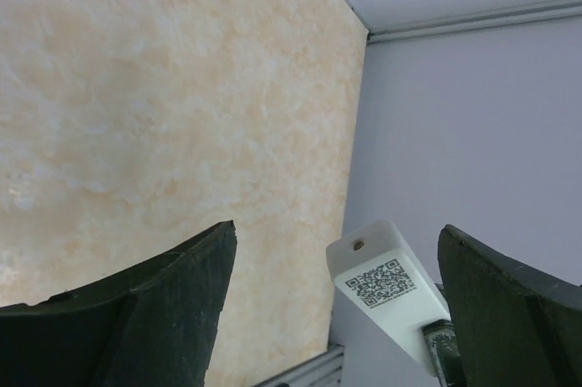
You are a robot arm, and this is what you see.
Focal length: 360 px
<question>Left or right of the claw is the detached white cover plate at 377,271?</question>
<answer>right</answer>
